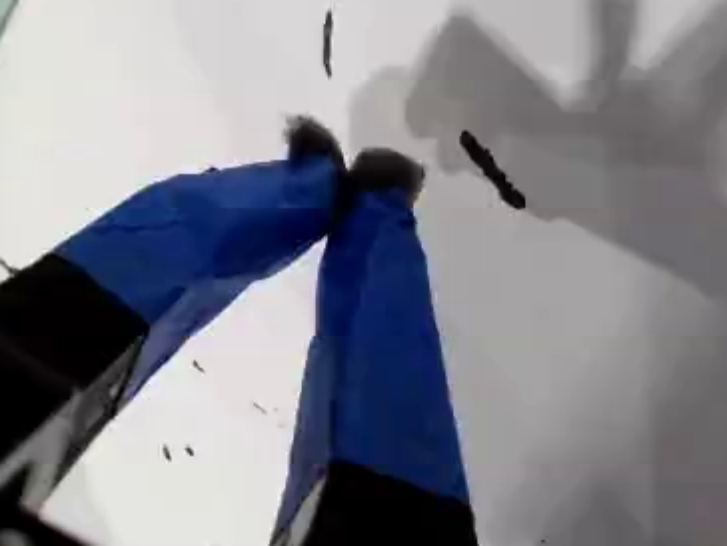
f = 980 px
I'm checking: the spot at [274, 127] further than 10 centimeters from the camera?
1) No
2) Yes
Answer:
2)
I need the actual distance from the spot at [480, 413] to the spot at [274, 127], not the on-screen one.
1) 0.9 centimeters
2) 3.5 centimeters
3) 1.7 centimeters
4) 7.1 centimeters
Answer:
4)
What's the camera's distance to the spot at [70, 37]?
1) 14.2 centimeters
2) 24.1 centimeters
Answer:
2)
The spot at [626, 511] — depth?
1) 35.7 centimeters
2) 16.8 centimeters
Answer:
2)
